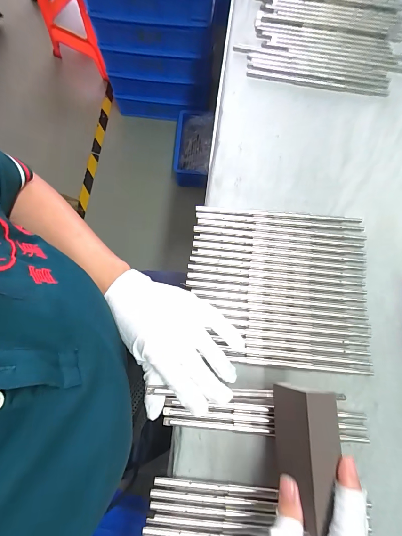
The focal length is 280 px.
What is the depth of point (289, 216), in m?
0.351
